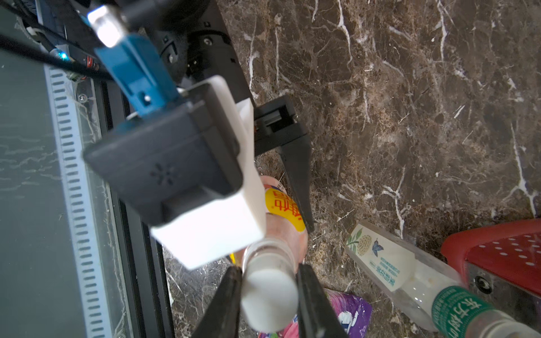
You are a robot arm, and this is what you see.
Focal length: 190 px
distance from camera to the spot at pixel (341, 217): 31cm
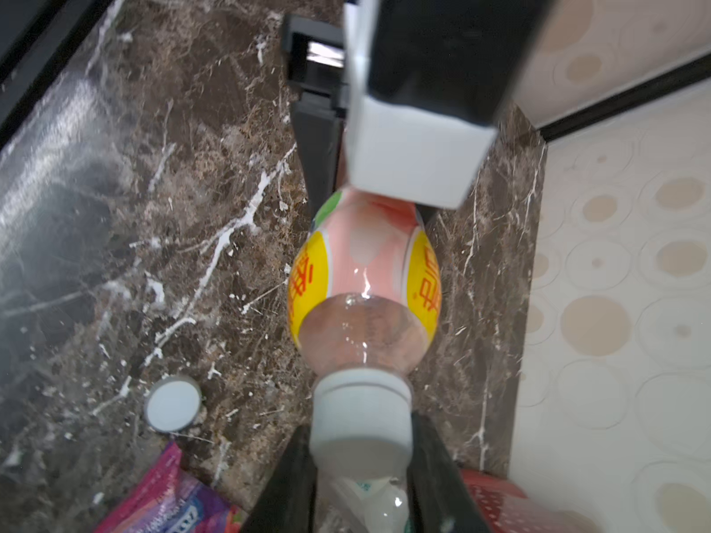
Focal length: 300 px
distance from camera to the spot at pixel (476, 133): 6cm
